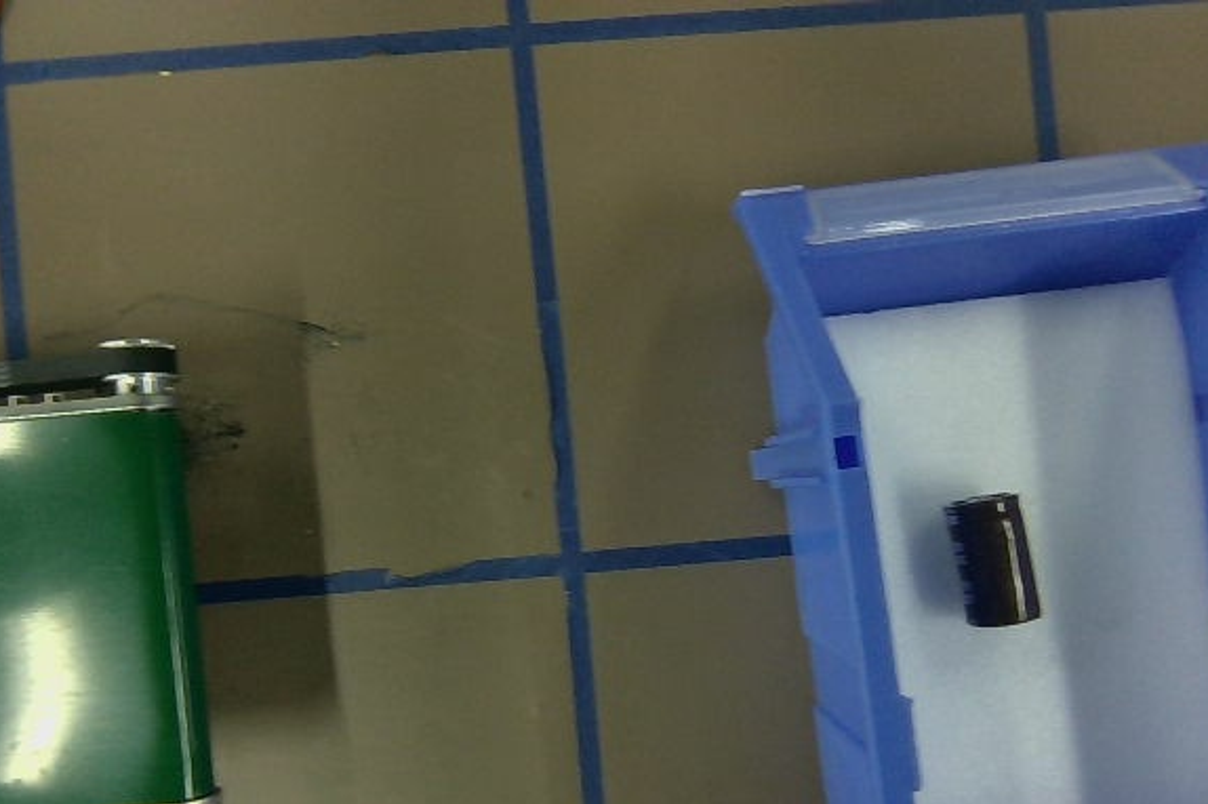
**need width of the capacitor seen at (988,531)
A rough figure will do.**
3 cm

**Actual length of the capacitor seen at (988,531), please. A rough figure will do.**
5 cm

**Estimate depth: the capacitor seen at (988,531). A rough figure will do.**
39 cm

